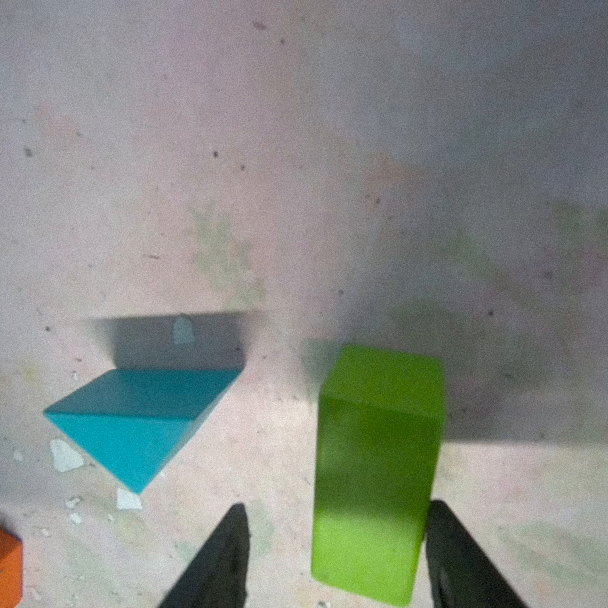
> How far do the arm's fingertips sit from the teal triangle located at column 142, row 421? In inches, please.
2.3
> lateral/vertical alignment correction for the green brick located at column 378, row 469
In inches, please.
right by 0.5, up by 0.8
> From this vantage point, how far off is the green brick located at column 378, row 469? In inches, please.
3.2
